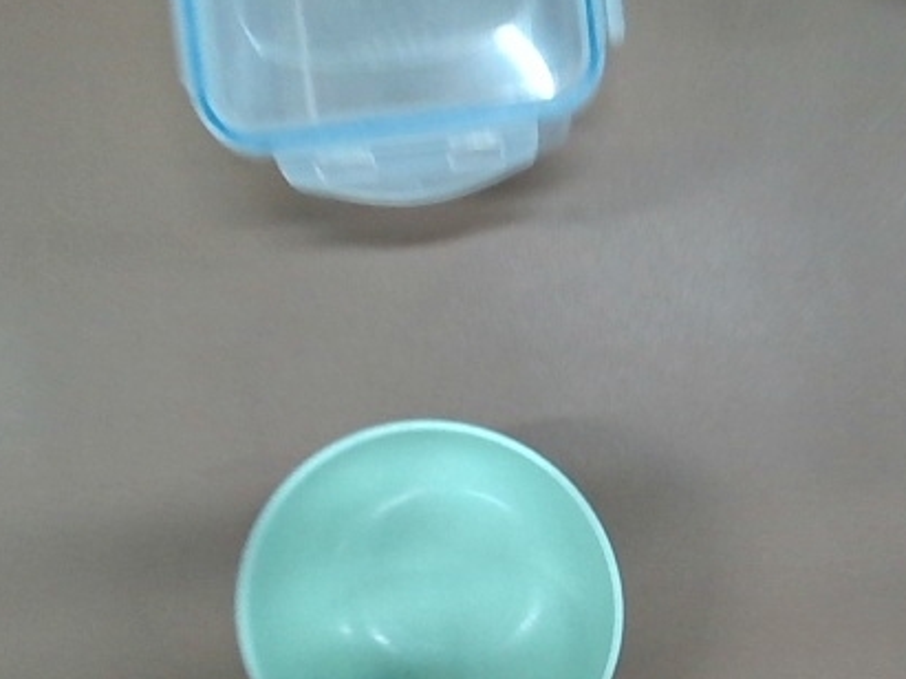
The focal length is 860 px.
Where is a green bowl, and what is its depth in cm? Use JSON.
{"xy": [430, 600], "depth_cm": 34.3}
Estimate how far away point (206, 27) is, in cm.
27.1
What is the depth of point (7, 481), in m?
0.342
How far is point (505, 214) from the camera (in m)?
0.333
